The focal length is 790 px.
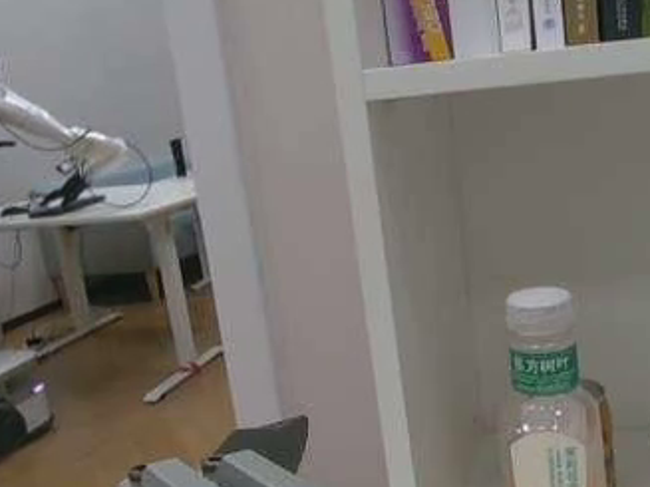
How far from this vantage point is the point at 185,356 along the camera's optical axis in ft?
10.709

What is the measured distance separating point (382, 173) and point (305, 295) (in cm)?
31.7

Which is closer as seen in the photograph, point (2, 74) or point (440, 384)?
point (440, 384)

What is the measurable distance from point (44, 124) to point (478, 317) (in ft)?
7.996

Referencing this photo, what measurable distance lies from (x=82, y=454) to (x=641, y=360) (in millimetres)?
2373

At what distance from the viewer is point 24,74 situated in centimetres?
452.6

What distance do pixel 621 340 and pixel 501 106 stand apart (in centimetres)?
23.5

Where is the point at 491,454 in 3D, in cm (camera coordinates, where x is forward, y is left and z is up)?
(68.4, -14.9, -18.9)

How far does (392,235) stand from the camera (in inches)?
19.41

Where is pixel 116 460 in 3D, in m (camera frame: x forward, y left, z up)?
(2.589, 0.650, -0.689)

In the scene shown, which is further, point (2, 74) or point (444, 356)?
point (2, 74)

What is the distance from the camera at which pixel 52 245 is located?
4571mm

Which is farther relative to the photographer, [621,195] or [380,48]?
[621,195]

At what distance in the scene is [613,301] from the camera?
0.665 m

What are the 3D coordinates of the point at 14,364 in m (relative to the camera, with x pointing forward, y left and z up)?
(2.829, 1.038, -0.415)

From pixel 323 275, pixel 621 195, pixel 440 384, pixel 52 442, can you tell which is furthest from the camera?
pixel 52 442

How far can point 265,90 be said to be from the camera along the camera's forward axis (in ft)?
2.450

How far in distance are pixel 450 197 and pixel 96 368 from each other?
315.1cm

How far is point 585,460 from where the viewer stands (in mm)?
437

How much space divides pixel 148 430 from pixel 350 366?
2172mm

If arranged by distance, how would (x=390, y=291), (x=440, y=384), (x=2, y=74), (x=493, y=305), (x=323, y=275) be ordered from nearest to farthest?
(x=390, y=291) → (x=440, y=384) → (x=493, y=305) → (x=323, y=275) → (x=2, y=74)

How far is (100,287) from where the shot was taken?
185.87 inches

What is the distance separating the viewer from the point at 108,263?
463.2cm
